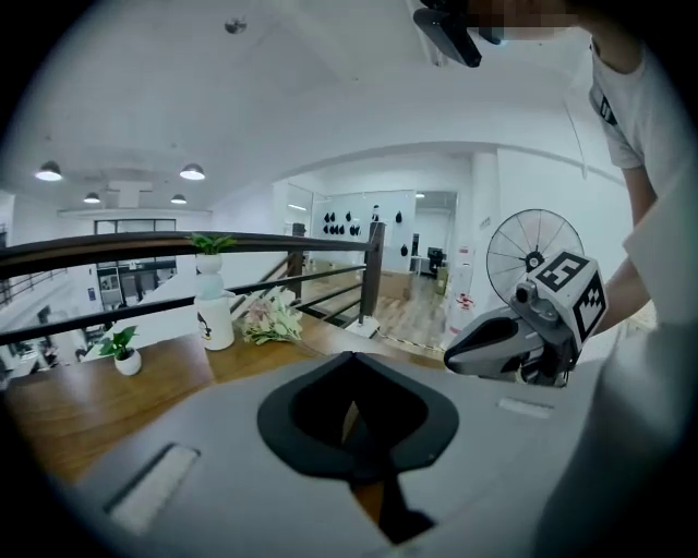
| range to point (460, 349) | 15 centimetres. |
| point (363, 196) or point (256, 228) nearer camera | Point (256, 228). |
| point (377, 276) depth (from camera) | 192 centimetres. |
